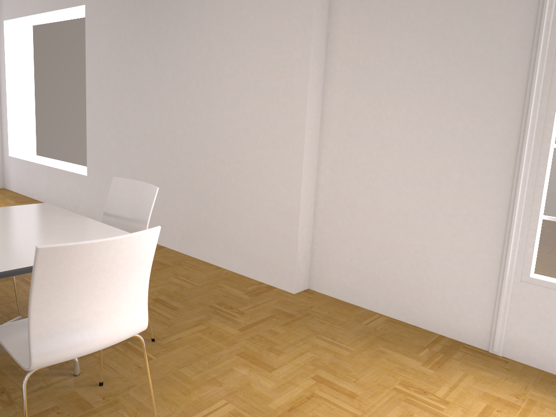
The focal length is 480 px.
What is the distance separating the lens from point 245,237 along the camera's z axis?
407 centimetres

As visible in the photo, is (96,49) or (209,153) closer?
(209,153)

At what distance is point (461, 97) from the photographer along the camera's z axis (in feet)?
9.75

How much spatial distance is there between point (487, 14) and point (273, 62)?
1.53m

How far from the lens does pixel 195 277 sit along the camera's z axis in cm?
401

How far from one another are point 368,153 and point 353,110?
34 cm

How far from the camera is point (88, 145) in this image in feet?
18.5

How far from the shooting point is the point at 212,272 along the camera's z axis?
13.6 ft

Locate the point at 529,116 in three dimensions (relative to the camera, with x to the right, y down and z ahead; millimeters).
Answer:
(1411, -459, 2699)

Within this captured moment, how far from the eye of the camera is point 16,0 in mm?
6527

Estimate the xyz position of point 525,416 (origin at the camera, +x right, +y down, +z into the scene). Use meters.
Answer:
(1.21, 1.07, 2.35)

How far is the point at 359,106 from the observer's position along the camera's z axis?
136 inches

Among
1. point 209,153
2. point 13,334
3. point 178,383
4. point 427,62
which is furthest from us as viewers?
point 209,153

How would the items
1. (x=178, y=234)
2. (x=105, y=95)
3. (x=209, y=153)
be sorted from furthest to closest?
(x=105, y=95)
(x=178, y=234)
(x=209, y=153)

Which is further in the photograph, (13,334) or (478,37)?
(478,37)

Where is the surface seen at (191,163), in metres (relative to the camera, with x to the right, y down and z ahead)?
(-0.80, -0.32, 4.44)

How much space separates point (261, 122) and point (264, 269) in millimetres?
1193

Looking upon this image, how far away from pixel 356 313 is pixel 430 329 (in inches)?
20.5

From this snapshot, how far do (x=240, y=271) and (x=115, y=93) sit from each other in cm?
246

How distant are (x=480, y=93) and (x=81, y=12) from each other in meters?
4.97

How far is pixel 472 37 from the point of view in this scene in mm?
2897

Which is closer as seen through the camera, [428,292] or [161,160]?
[428,292]

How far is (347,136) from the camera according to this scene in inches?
139
